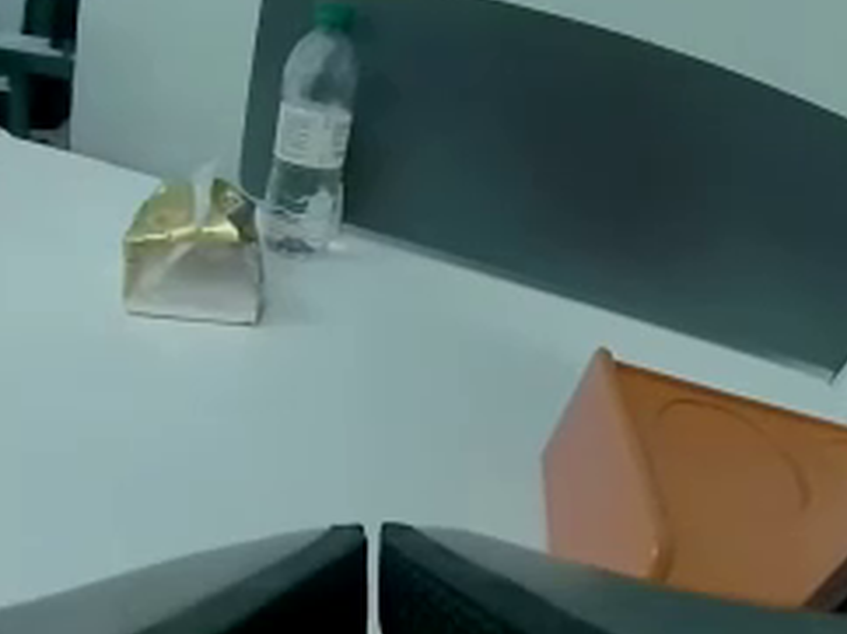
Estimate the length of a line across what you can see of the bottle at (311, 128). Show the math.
Actual size ≈ 21.4 cm
Edge pixels: (298, 252), (326, 1)
Size in the image = sqrt((326 - 298)^2 + (252 - 1)^2) = 253 px
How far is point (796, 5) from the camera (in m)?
0.541
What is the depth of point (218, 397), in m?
0.291
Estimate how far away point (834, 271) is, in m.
0.418
